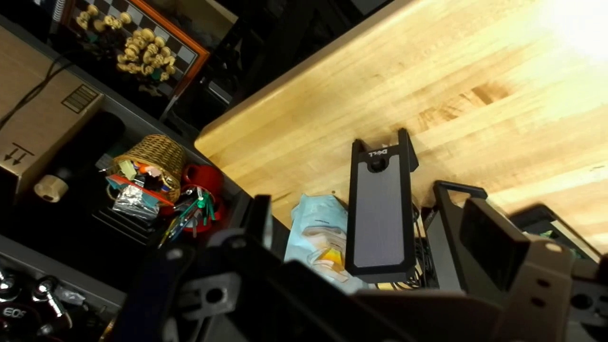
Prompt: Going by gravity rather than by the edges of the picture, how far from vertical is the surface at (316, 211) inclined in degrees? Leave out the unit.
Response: 0

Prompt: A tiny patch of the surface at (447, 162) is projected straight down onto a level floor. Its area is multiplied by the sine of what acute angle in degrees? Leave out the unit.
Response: 90

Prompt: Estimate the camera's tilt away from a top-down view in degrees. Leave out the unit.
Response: 47

